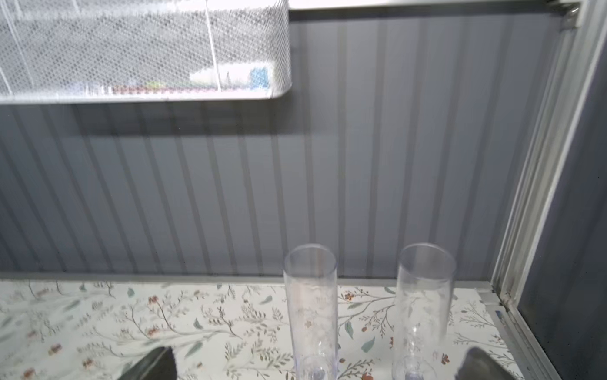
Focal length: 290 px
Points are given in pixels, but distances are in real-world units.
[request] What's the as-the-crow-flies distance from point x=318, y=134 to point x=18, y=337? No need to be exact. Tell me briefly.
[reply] Roughly 0.60m in a straight line.
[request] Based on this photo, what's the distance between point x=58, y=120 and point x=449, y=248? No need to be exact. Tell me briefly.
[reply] Around 0.73m, point to point.
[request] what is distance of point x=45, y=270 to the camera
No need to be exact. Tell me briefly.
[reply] Estimated at 0.70m.
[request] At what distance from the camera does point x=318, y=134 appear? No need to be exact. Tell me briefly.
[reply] 0.48m.
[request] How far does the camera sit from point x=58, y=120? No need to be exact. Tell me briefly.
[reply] Looks like 0.53m.
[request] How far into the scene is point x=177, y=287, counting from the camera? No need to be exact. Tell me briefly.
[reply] Approximately 0.59m.
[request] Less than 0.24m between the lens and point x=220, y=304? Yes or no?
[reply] no
